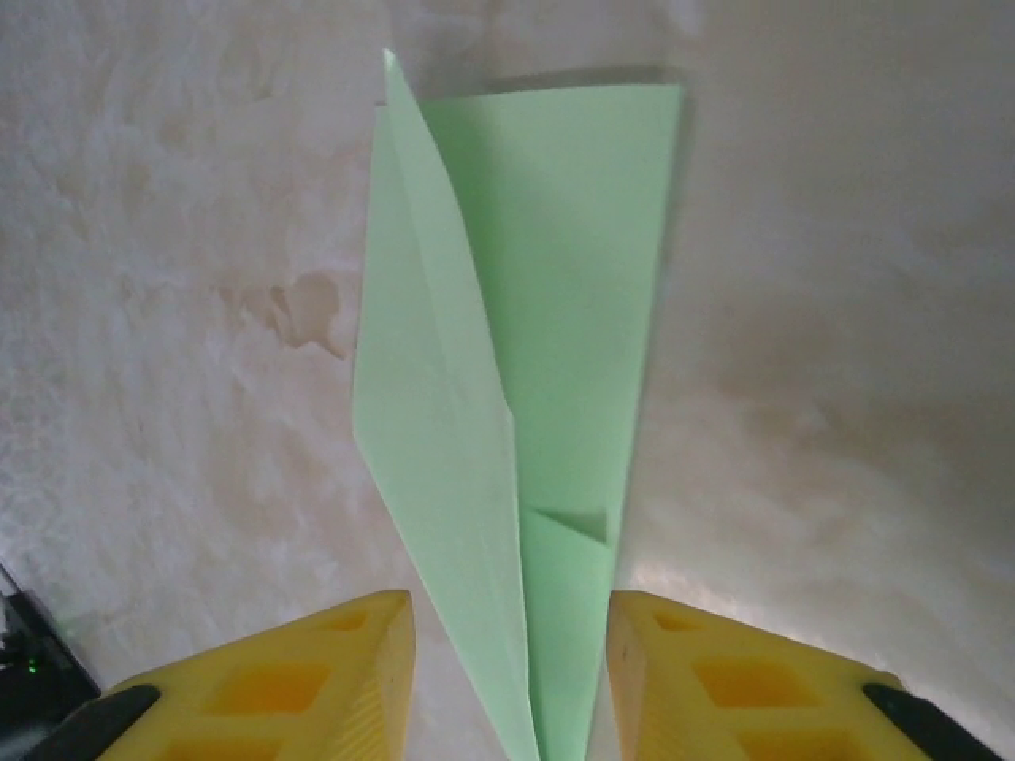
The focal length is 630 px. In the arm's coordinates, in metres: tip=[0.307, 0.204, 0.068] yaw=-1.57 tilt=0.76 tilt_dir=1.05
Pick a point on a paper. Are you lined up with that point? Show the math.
Paper: at (519, 202)
Where the gripper would land, going straight down: (674, 526)
Offset right in the image ≈ -0.041 m
Offset up in the image ≈ 0.074 m
Image right, in the arm's axes = (cos(yaw), sin(yaw)) = (cos(-1.57), sin(-1.57)) = (0.001, -1.000)
Image up, in the arm's axes = (-sin(yaw), cos(yaw)) = (1.000, 0.001)
Move = offset right × image right + offset up × image up = -0.041 × (0.001, -1.000) + 0.074 × (1.000, 0.001) = (0.074, 0.041) m
New position = tip + move = (0.307, 0.204) + (0.074, 0.041) = (0.381, 0.245) m
Length of the move = √(0.074² + 0.041²) = 0.085 m
Lined up (within 0.02 m)? 0.085 ≥ 0.02, so no
